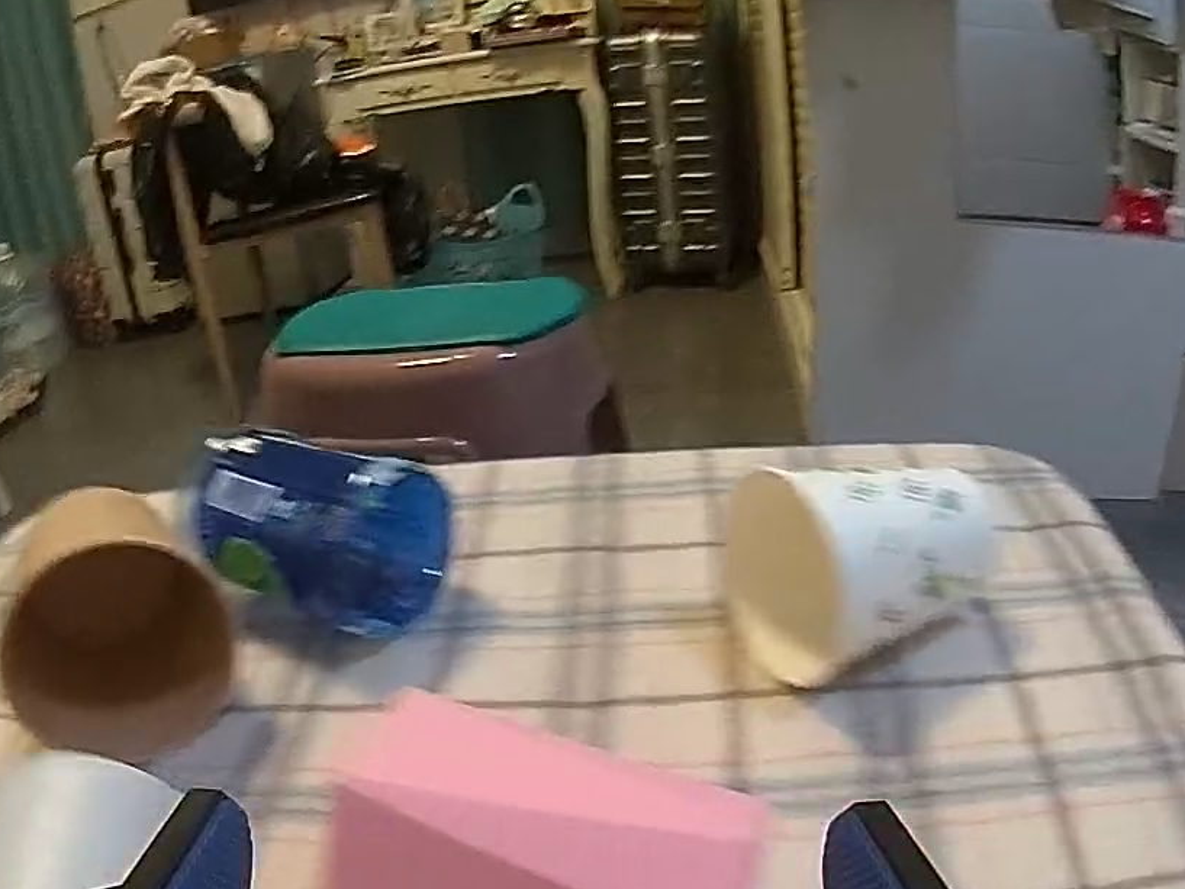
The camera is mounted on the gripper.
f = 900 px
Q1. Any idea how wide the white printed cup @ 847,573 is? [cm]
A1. approx. 6.2 cm

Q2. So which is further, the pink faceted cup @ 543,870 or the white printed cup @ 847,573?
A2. the white printed cup

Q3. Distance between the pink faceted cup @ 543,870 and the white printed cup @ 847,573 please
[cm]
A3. approx. 12.9 cm

